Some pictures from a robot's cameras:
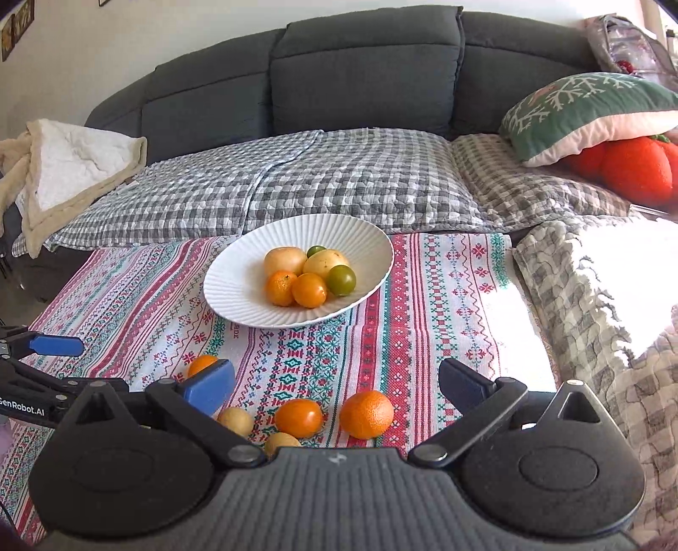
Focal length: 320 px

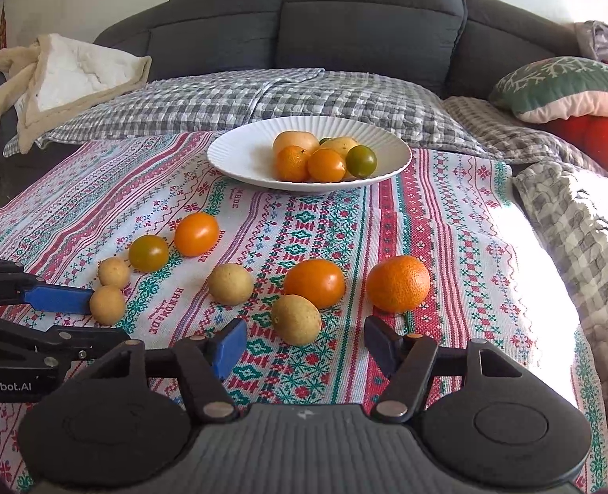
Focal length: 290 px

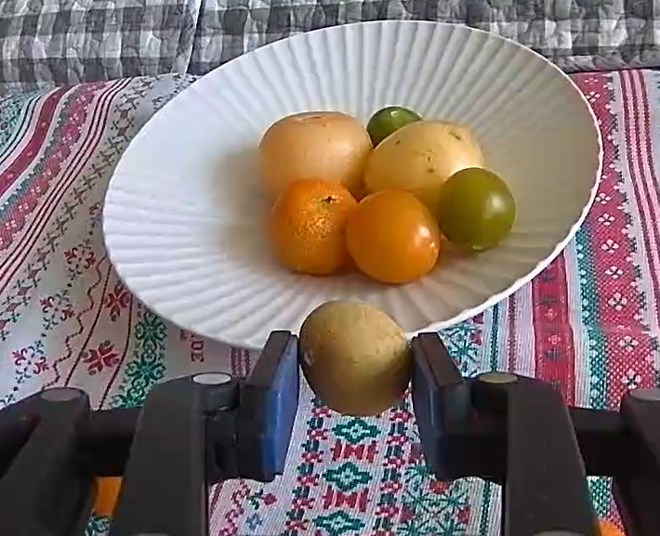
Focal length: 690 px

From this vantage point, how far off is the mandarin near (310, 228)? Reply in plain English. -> 262 mm, roughly.
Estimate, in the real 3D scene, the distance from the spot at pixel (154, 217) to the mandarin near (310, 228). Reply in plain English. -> roughly 76 mm
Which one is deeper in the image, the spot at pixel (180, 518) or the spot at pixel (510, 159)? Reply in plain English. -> The spot at pixel (510, 159) is farther.
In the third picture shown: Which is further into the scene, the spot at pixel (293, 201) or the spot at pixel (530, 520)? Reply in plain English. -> The spot at pixel (293, 201), I'd say.
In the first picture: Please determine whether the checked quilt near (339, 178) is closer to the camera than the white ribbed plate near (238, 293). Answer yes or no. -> No
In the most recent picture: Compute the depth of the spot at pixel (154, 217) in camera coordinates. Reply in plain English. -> I'd estimate 294 mm.
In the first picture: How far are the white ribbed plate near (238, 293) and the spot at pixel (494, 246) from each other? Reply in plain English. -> That's roughly 301 mm.
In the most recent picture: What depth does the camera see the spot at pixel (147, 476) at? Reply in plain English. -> The camera is 73 mm from the spot at pixel (147, 476).
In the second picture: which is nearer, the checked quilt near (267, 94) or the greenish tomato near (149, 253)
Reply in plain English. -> I'd say the greenish tomato.
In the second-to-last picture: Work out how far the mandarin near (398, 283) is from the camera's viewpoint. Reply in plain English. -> 157 mm or so.
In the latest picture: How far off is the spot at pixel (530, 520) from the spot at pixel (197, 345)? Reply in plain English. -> Somewhere around 220 mm.
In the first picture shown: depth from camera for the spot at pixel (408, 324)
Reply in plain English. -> The spot at pixel (408, 324) sits about 295 mm away.
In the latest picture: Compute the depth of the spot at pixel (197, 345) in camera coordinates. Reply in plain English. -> Close to 272 mm.
